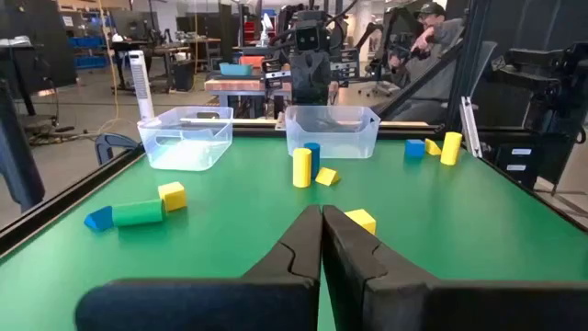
After a vertical flip of this frame, where would the yellow cube @ 172,193 appear: left or right?
(1) left
(2) right
Answer: 1
In a 180-degree rotated copy of this photo, is the gripper to the left of the green cylinder @ 140,212?
(1) no
(2) yes
Answer: 2
